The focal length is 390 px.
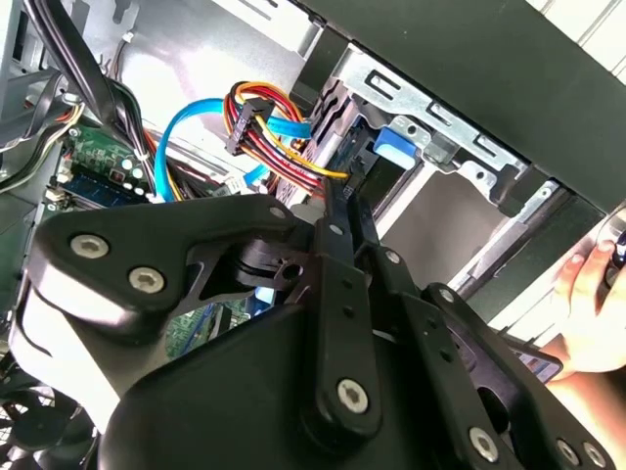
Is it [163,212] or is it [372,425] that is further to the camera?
[163,212]

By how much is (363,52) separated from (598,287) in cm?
35.5

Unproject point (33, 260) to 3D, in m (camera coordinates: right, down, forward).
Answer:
(-0.049, 0.005, 0.068)

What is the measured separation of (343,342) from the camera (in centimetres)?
7.4

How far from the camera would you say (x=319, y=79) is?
12.8 centimetres

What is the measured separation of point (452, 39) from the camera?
0.12m

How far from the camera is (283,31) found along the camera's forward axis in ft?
0.40

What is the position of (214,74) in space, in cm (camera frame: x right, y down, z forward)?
(-7.2, -11.7, 28.5)

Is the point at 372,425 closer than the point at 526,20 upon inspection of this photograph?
Yes

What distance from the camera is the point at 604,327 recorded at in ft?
1.20

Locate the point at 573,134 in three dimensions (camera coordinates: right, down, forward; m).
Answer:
(0.092, -0.034, 0.135)

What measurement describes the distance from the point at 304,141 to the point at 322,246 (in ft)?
0.41

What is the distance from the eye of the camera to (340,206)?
14.2cm

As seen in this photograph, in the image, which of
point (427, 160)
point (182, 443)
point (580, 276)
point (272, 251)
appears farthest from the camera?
point (580, 276)

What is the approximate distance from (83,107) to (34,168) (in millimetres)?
76

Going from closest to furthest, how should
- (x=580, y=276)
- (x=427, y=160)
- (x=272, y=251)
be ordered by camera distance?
(x=272, y=251) < (x=427, y=160) < (x=580, y=276)

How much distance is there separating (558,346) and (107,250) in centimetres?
50.6

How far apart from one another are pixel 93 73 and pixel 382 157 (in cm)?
13.4

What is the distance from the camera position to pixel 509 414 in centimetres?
9.1

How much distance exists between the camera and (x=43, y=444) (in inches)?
12.08

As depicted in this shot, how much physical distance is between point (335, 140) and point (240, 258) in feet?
0.25

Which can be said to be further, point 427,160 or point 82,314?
point 427,160

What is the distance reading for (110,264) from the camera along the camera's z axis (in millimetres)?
70
